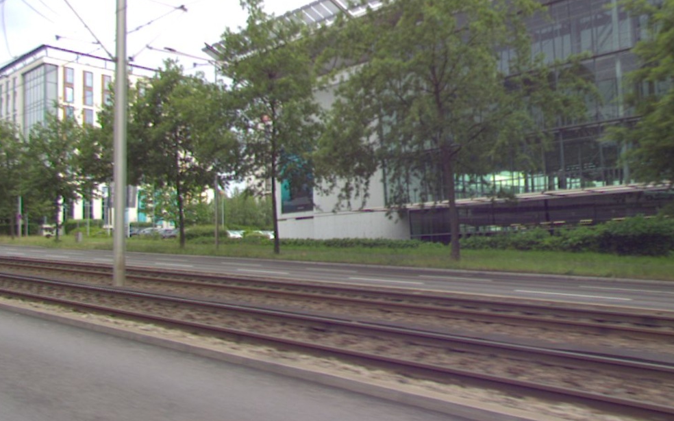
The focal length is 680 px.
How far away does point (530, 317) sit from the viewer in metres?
11.2

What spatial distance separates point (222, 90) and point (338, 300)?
2725cm

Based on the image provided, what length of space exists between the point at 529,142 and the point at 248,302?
17866mm

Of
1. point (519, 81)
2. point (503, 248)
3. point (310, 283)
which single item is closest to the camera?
point (310, 283)

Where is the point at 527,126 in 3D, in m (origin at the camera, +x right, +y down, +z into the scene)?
(7.51, -3.20, 26.24)

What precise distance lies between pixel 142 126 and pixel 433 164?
23.5 m

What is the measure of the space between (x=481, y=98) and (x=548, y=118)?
10.5ft

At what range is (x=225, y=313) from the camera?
11.9 metres

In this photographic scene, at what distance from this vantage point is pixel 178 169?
44.4 metres

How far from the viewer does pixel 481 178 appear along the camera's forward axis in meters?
26.3

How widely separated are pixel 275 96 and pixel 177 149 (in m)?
7.50

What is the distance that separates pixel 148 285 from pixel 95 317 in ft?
21.2

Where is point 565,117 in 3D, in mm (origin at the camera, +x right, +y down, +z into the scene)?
(8770, -3484, 25416)

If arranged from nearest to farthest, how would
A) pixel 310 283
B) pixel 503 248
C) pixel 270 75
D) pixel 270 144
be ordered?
1. pixel 310 283
2. pixel 503 248
3. pixel 270 144
4. pixel 270 75

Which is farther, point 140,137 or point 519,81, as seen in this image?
point 140,137

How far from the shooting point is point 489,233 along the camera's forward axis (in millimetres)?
42927

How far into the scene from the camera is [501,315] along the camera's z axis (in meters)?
11.7

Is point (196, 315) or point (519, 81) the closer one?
point (196, 315)

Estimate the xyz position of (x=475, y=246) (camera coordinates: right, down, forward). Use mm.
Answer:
(7275, 1841, 35108)

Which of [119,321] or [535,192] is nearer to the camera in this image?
[119,321]

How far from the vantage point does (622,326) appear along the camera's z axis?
9.97m

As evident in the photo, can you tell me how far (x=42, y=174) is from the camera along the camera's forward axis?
191 feet

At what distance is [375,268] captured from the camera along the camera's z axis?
96.4 ft
